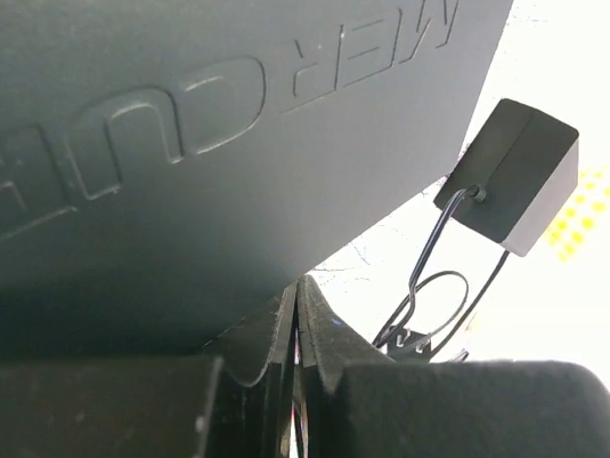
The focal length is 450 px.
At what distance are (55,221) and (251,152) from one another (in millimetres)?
30

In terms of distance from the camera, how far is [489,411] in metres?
0.031

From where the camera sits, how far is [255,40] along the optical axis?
0.058 meters

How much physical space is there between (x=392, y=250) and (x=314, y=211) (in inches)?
5.00

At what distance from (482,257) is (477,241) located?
0.059 m

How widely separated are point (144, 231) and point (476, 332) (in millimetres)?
573

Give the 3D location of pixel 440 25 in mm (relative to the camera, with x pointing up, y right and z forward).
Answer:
(39, 26, 85)

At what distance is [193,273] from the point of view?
0.076m

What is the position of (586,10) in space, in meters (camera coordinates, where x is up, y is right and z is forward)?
(0.109, 0.141, 0.224)

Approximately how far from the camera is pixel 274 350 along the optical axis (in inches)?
3.28

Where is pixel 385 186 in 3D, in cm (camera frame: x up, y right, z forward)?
(1.0, 2.0, 10.9)

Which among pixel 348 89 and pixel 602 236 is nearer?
pixel 348 89

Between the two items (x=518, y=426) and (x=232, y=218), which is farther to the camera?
(x=232, y=218)

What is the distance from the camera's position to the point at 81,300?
62 millimetres

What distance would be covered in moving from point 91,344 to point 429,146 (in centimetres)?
8.7

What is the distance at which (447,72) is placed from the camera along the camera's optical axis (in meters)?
0.097

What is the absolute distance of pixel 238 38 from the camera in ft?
0.185

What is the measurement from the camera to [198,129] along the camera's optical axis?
0.198ft

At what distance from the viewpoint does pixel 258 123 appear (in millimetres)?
67

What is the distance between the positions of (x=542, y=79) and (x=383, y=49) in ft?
0.650

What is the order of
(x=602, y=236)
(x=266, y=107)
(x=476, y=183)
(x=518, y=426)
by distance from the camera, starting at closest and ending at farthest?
(x=518, y=426)
(x=266, y=107)
(x=476, y=183)
(x=602, y=236)

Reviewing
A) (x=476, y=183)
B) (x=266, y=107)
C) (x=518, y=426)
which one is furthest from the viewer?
(x=476, y=183)

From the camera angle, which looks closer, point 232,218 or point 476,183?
point 232,218
